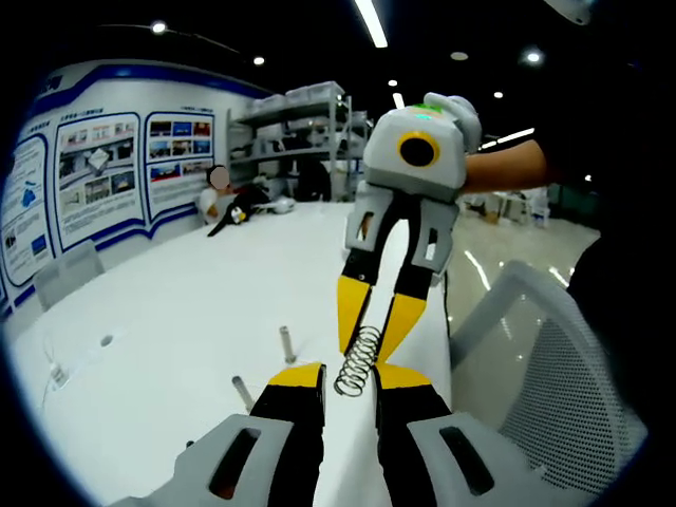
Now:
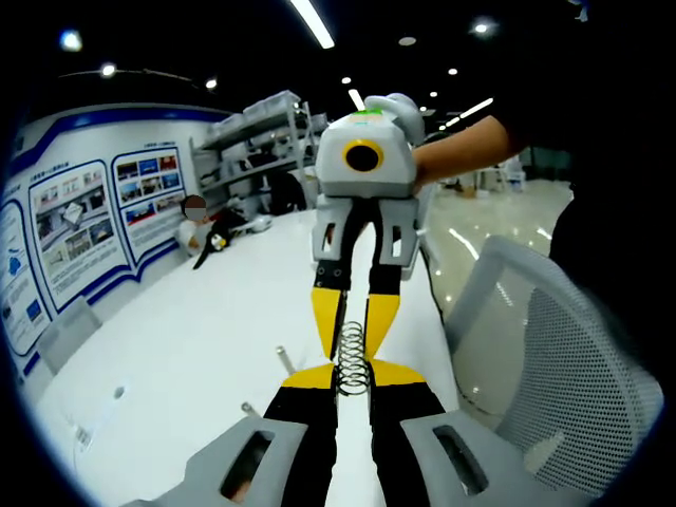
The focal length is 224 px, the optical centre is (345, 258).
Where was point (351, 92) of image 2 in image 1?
[395, 95]
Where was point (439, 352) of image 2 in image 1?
[442, 367]
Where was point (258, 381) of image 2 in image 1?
[254, 359]
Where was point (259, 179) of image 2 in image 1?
[289, 162]
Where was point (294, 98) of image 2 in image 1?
[338, 90]
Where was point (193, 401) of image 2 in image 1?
[183, 365]
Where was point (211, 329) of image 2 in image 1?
[216, 297]
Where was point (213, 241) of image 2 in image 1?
[233, 213]
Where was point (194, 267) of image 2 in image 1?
[209, 235]
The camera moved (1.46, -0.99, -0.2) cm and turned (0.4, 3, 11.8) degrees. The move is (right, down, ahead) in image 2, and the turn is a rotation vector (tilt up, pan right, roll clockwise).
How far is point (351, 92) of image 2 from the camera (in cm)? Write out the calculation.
In image 1: (395, 95)
Lens distortion: too large to triangulate
Depth ~ 381.0 cm
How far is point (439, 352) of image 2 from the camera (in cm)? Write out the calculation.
In image 1: (442, 367)
Lens distortion: too large to triangulate
Depth ~ 27.8 cm
